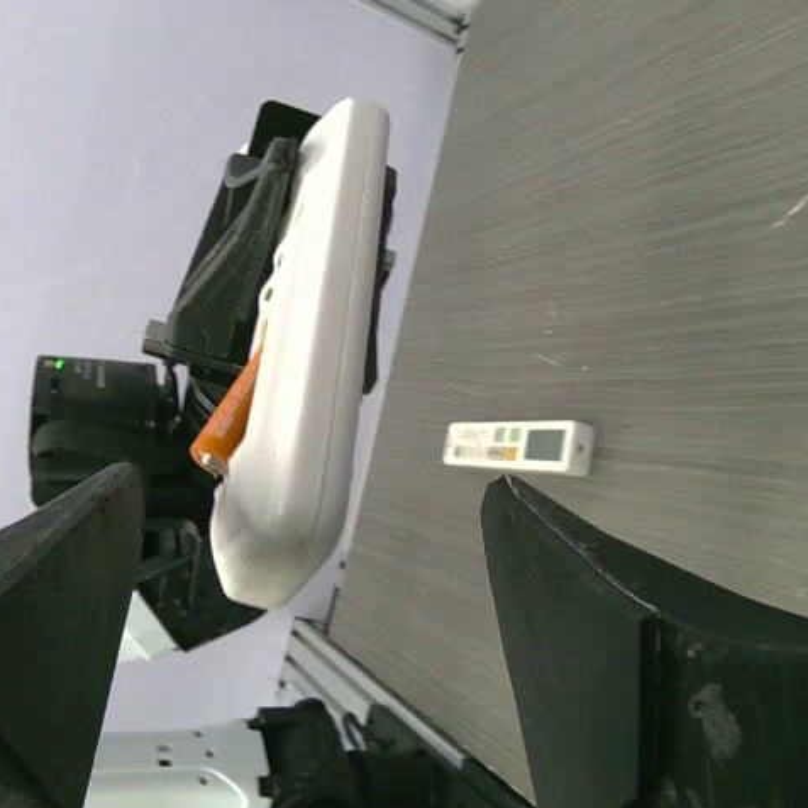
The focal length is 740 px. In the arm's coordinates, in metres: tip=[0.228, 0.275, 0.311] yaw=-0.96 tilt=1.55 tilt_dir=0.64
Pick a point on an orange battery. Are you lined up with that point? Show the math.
Orange battery: pixel (219, 439)
Going straight down, the gripper lands at: (311, 491)
Gap right in the image ~ -0.011 m
Gap up in the image ~ 0.015 m
Image right, in the arm's axes = (cos(yaw), sin(yaw)) = (cos(-0.96), sin(-0.96)) = (0.574, -0.819)
Image up, in the arm's axes = (-sin(yaw), cos(yaw)) = (0.819, 0.574)
Move = gap right * image right + gap up * image up = -0.011 * (0.574, -0.819) + 0.015 * (0.819, 0.574) = (0.006, 0.018) m
Goal = tip + move = (0.228, 0.275) + (0.006, 0.018) = (0.234, 0.293) m
Length of the move = sqrt(0.006**2 + 0.018**2) = 0.019 m
Lined up (within 0.02 m)? 0.019 < 0.02, so yes
